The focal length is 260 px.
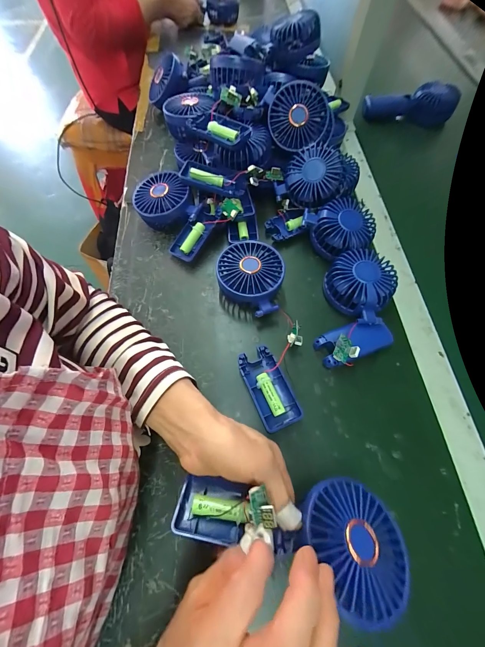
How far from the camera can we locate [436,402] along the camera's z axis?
313mm

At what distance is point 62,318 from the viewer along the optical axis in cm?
24.5

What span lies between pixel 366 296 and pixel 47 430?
0.333m

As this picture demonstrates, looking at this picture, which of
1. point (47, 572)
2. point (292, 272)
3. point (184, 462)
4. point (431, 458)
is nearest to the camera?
point (47, 572)

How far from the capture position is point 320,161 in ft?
1.189

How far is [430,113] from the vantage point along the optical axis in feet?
1.808

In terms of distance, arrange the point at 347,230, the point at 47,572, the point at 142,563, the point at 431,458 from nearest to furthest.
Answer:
the point at 47,572, the point at 142,563, the point at 431,458, the point at 347,230

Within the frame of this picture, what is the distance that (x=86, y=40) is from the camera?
64.2 centimetres

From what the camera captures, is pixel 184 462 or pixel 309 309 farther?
pixel 309 309

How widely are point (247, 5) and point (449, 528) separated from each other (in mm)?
1463

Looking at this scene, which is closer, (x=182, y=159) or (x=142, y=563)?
(x=142, y=563)

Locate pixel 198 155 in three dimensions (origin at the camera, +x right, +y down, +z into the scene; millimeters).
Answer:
(-73, -280, 439)

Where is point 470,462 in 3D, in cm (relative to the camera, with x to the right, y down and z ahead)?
(24.7, 15.0, 28.5)

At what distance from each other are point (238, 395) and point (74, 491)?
0.182m

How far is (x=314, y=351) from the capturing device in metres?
0.336

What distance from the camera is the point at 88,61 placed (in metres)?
0.679

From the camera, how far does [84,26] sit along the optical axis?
62.0 centimetres

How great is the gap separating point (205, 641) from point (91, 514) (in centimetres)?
9.2

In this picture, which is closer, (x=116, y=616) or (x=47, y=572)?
(x=47, y=572)

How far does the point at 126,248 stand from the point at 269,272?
22.6 centimetres

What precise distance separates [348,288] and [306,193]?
6.26 inches

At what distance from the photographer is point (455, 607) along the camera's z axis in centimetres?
23.5

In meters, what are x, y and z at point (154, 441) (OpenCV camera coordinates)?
(-0.097, 0.130, 0.290)
